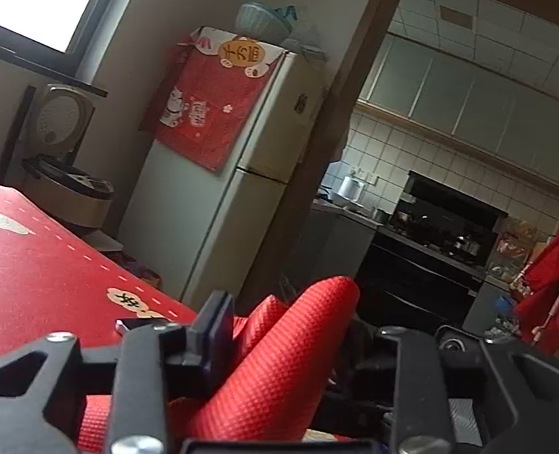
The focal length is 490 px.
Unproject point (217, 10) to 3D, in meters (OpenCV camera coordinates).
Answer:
(-0.337, -1.158, 2.448)

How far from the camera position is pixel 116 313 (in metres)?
0.49

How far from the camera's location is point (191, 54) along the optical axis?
83.74 inches

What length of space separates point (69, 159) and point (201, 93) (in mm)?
644

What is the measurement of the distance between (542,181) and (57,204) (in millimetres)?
3519

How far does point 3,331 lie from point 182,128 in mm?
1828

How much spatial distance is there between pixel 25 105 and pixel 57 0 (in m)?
0.47

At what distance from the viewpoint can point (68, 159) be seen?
5.971ft

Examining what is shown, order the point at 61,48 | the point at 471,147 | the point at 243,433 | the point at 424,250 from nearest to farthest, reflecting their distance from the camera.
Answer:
the point at 243,433 → the point at 61,48 → the point at 424,250 → the point at 471,147

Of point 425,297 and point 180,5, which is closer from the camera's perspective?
point 180,5

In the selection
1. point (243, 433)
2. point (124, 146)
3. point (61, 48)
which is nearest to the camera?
point (243, 433)

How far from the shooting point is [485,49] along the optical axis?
3.49 metres

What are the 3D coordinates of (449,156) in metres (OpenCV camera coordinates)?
(1.386, -0.562, 3.802)

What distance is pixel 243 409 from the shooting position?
95mm

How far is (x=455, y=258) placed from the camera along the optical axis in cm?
319.8

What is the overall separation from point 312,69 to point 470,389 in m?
2.25

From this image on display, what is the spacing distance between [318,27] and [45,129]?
63.94 inches

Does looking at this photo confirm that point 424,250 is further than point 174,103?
Yes

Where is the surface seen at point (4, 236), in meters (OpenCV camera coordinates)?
(-0.333, 0.016, 0.531)

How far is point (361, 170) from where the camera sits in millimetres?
3915

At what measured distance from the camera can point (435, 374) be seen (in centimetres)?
8.6

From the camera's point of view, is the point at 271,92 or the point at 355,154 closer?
the point at 271,92

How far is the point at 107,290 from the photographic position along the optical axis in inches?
21.20
